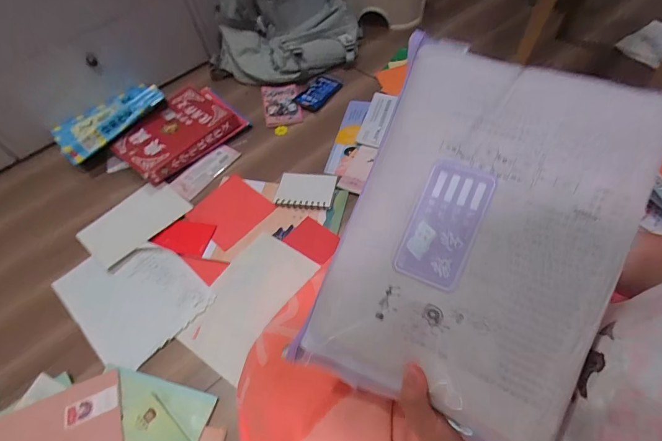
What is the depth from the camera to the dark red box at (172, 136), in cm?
86.4
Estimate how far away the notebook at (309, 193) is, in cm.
76.1
